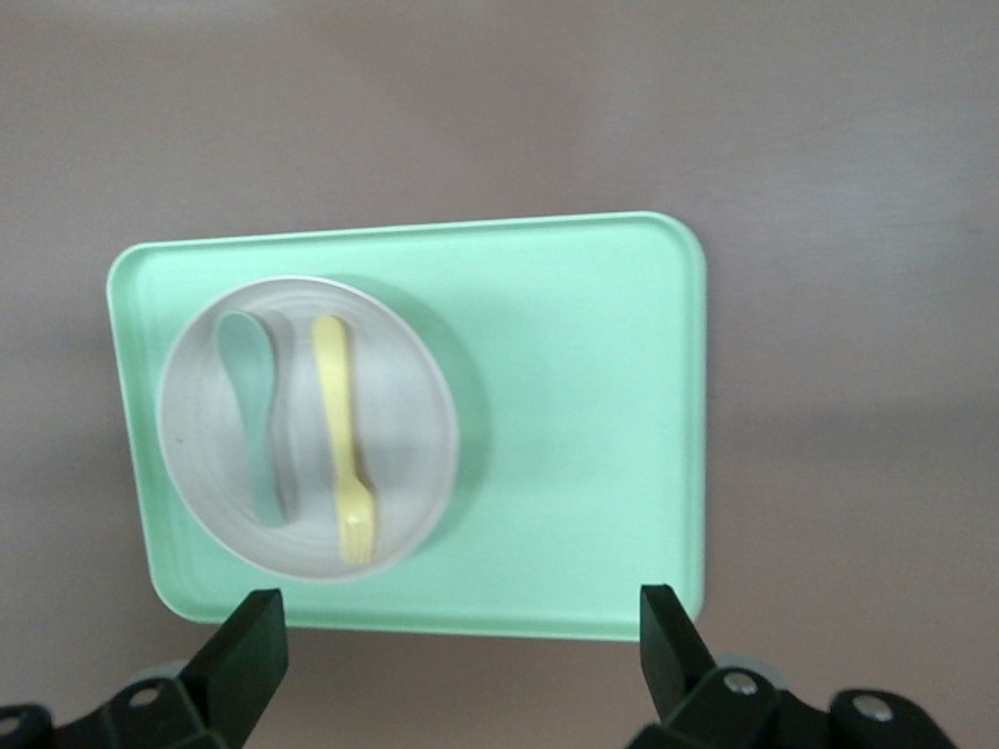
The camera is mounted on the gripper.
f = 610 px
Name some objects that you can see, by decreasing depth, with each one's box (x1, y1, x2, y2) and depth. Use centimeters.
yellow plastic fork: [311, 315, 375, 563]; 39.4 cm
white plate: [158, 276, 457, 580]; 38.8 cm
teal plastic spoon: [214, 311, 286, 527]; 37.8 cm
mint green tray: [108, 212, 706, 640]; 36.6 cm

